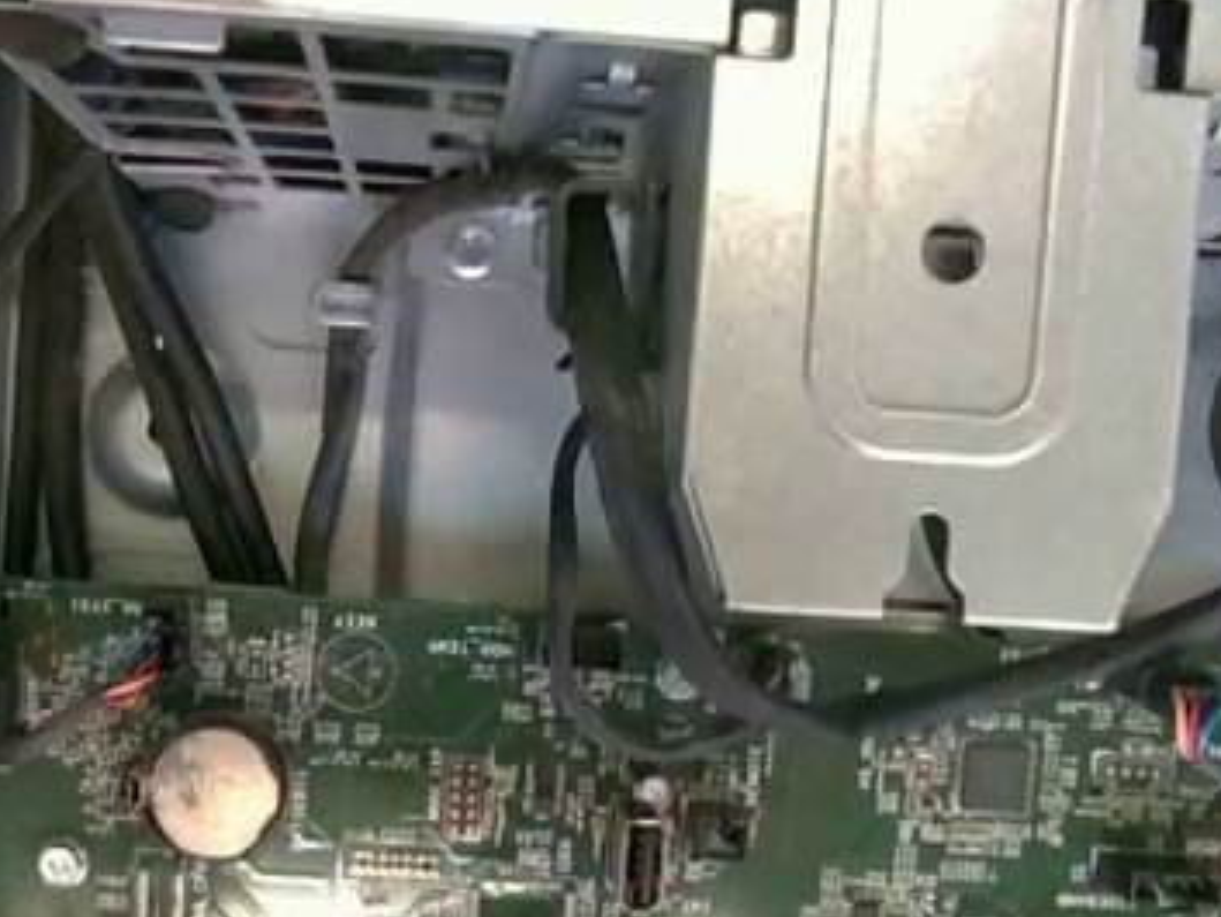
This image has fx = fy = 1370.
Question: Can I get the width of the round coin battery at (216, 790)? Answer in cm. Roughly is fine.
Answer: 2 centimeters.

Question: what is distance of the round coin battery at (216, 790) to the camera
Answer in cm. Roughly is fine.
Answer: 21 centimeters.

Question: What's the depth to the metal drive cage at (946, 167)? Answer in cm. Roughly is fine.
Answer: 13 centimeters.

